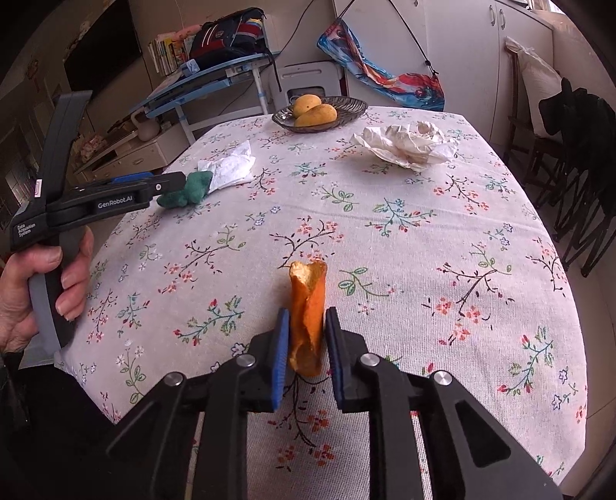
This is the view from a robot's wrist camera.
### i need the depth for the flowered tablecloth @ column 385, row 239
Use m.
0.158 meters from the camera.

### Calculate the distance from the flowered tablecloth @ column 385, row 239 to the surface at column 299, row 222. Use m.
Best guess: 0.067 meters.

### From the viewpoint of this shot, is the surface at column 188, row 390 under 0.12 meters away? Reply YES or NO.
YES

### How far off is the surface at column 470, row 382 from whoever took this picture (m)?
About 0.085 meters.

